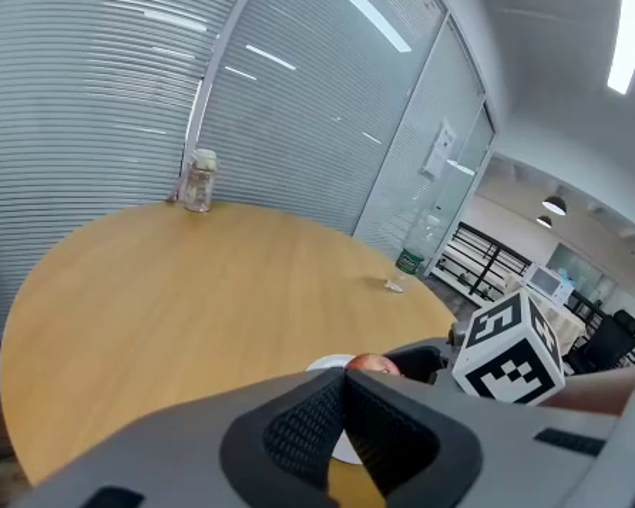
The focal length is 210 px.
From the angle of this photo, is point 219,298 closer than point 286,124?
Yes

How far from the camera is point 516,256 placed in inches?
94.68

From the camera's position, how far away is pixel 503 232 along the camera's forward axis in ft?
13.041

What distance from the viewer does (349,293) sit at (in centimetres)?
47.4

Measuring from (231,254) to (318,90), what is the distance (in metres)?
0.836

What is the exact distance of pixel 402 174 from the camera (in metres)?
1.457

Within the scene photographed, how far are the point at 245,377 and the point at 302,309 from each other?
16.7cm

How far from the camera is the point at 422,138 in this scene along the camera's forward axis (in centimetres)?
137.7

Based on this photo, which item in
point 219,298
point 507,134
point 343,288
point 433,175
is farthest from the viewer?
point 507,134

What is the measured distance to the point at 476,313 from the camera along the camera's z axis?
6.81 inches

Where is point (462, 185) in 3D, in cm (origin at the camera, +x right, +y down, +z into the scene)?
(174.1, -87.1, 223.5)

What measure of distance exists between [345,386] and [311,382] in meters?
0.019

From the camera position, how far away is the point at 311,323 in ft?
1.152

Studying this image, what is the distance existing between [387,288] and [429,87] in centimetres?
147.9

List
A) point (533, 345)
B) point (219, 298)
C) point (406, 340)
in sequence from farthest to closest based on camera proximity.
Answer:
point (406, 340)
point (219, 298)
point (533, 345)

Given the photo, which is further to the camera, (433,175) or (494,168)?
(494,168)

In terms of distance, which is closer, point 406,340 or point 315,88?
point 406,340

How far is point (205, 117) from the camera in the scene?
27.09 inches

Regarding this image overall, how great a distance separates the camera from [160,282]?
32.5 cm

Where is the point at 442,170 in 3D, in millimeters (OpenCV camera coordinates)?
(1149, -814, 1761)

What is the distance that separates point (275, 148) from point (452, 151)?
1.726 m

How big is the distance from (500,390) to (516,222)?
5.806m

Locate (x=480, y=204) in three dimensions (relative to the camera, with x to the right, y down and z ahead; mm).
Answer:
(3944, -1295, 4347)
